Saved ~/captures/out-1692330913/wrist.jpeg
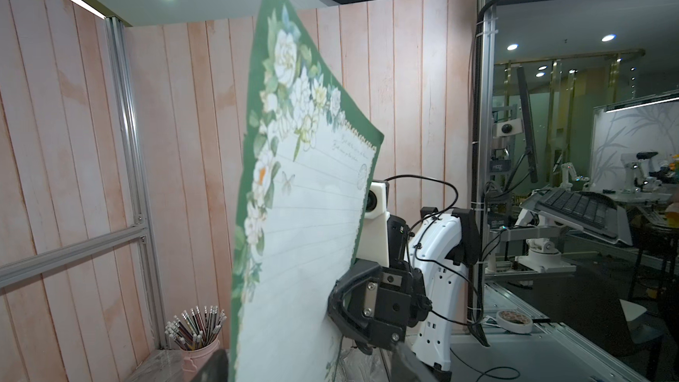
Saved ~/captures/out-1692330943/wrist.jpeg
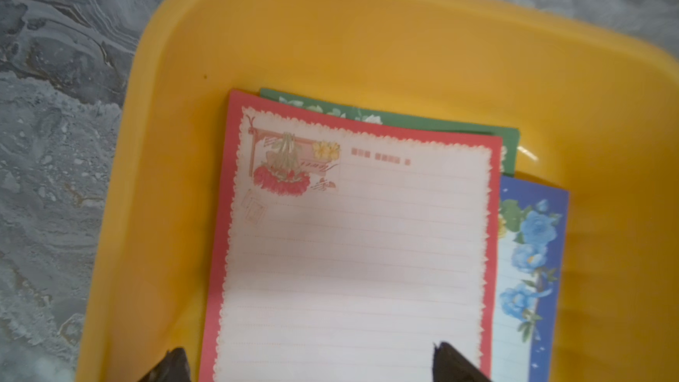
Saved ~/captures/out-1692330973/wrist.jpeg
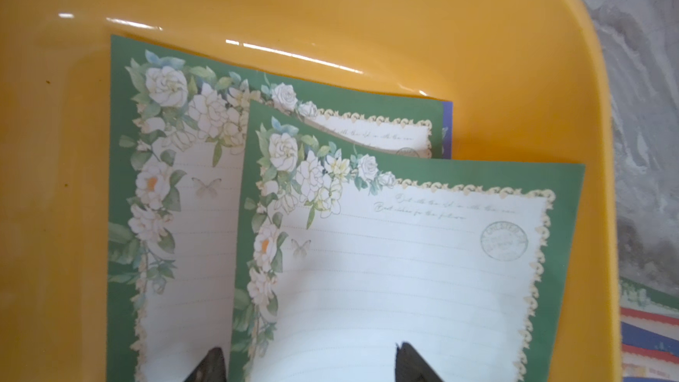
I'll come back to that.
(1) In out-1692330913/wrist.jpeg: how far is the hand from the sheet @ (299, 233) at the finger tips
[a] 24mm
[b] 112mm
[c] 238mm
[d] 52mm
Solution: d
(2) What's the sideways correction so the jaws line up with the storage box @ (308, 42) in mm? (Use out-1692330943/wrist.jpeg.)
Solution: Left by 1mm
